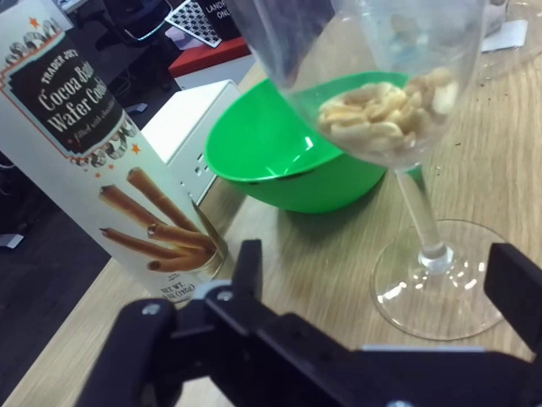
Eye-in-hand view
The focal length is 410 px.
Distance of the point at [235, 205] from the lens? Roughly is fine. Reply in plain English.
It's about 14 in away.
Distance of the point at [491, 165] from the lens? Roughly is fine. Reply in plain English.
It's about 10 in away.
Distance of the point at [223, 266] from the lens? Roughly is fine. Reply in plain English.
It's about 12 in away.
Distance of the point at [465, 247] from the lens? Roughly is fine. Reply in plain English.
It's about 9 in away.
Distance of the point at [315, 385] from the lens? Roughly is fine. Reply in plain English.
It's about 3 in away.
